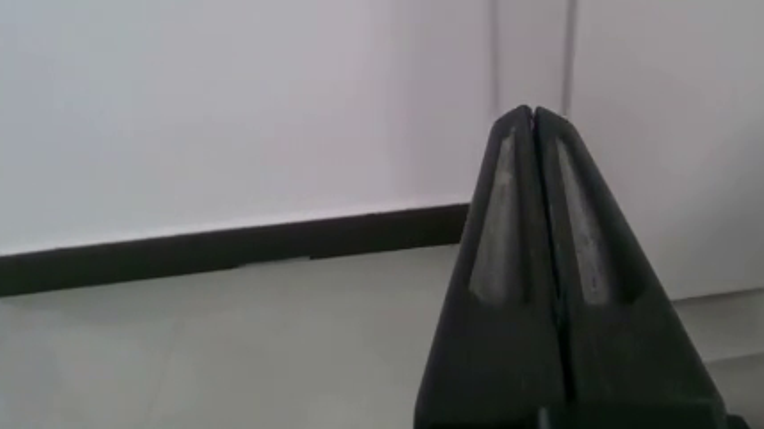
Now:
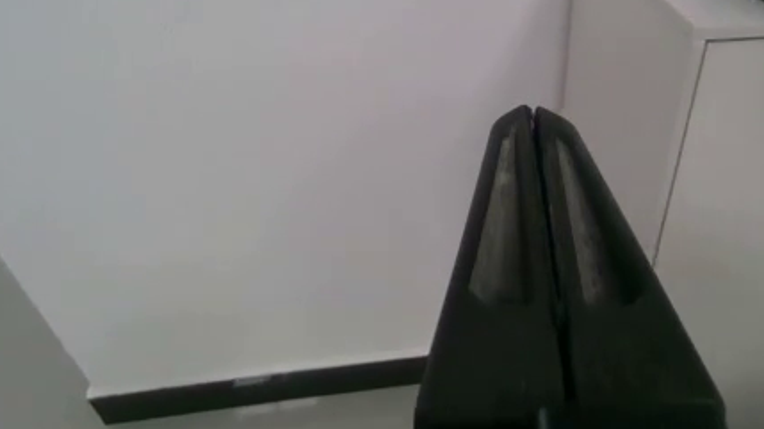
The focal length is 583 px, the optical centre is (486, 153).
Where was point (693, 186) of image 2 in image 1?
out of view
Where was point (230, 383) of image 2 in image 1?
[144, 243]
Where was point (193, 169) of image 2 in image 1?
out of view
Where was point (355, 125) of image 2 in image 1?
out of view
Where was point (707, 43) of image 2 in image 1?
out of view
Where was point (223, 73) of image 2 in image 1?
out of view
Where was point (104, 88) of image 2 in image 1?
out of view
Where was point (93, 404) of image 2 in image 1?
out of view
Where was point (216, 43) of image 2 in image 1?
out of view
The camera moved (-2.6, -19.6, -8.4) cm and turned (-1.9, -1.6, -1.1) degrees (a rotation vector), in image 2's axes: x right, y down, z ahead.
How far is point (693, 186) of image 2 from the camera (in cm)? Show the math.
Match in image 1: out of view, so can't triangulate
Estimated depth ≈ 32.5 cm
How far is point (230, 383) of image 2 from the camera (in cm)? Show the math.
Match in image 1: (144, 243)
Lens distortion: small
Without the rotation = (144, 243) rotated by (1.9, 1.6, 1.1) degrees = (166, 216)
Parallax in y = 216 - 383 = -167 px
Pixels from centre = 216 - 153 = 63 px
Depth = (focal length × move down - pixels from centre × move ahead) / parallax = (583 × (-19.6) - 63 × (-8.4)) / (-167) = (-11426.8 - (-529.2)) / (-167) = -10897.6 / (-167) = 65.3 cm
